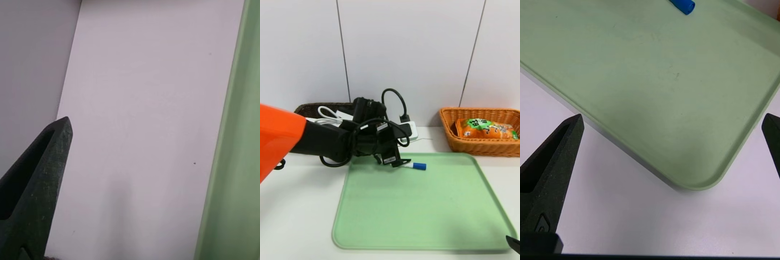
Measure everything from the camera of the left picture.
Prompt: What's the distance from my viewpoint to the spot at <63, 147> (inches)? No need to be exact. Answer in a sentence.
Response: Seen from the camera, the spot at <63, 147> lies at a depth of 5 in.

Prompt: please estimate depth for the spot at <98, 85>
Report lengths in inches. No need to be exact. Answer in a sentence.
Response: Measured from the camera, the spot at <98, 85> is 9 in away.

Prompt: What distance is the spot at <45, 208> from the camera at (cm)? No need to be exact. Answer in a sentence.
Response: Looking through the camera, the spot at <45, 208> is about 9 cm away.

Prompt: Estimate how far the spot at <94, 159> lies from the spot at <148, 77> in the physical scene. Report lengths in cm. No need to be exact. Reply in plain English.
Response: Straight-line distance, the spot at <148, 77> to the spot at <94, 159>: 7 cm.

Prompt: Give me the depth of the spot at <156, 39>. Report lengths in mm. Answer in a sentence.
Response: The estimated depth of the spot at <156, 39> from the camera is 199 mm.

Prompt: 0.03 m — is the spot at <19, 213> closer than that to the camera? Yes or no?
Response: No.

